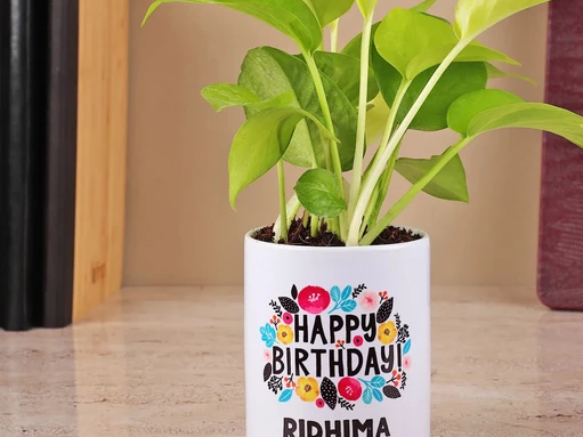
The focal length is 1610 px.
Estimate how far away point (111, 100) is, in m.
1.043
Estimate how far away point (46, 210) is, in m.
0.963
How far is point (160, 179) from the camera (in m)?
1.085
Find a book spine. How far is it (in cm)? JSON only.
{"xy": [61, 145], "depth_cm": 96.2}
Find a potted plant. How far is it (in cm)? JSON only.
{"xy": [349, 163], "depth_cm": 74.3}
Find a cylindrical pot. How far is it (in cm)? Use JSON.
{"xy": [338, 354], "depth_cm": 70.2}
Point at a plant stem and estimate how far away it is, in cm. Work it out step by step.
Location: (393, 145)
Endpoints: (347, 243), (461, 40)
Size in pixels = √((461 - 347)² + (243 - 40)²) = 233 px
Physical size ≈ 10.3 cm
Distance = focal length × physical size / size in pixels = 1610 × 10.3 / 233 = 71.2 cm
